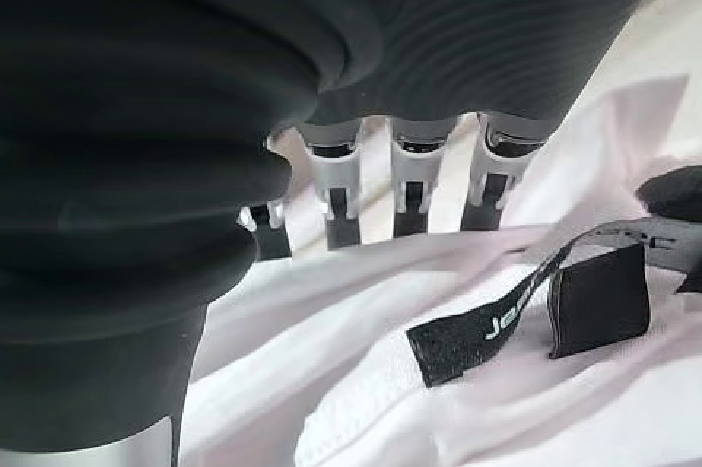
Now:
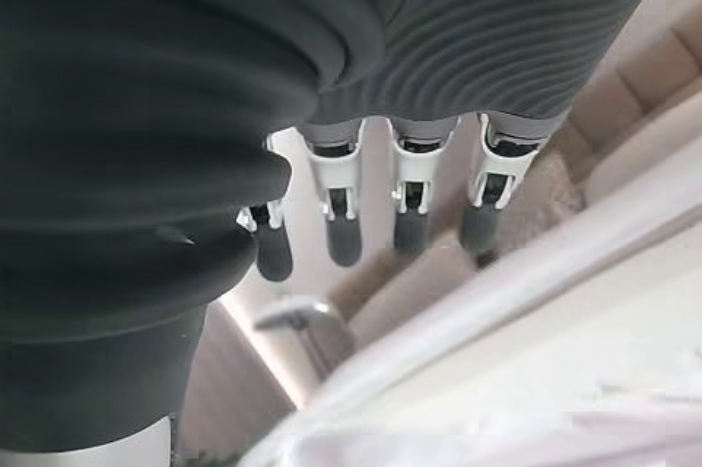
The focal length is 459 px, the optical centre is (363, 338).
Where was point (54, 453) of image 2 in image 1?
on the gripper
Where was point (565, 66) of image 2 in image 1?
on the gripper
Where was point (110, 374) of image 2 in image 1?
on the gripper
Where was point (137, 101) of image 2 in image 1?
on the gripper
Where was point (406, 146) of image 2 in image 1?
on the gripper
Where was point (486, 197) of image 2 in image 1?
on the gripper
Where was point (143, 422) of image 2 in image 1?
on the gripper
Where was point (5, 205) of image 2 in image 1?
on the gripper
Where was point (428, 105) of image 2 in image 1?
on the gripper
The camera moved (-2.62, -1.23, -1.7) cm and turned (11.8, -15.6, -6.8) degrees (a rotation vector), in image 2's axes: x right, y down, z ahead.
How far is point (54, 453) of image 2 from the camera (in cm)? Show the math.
Match in image 1: it moves with the camera, so can't triangulate
Depth ~ 6.4 cm
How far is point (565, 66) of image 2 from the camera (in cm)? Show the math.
Match in image 1: it moves with the camera, so can't triangulate
Depth ~ 8.3 cm
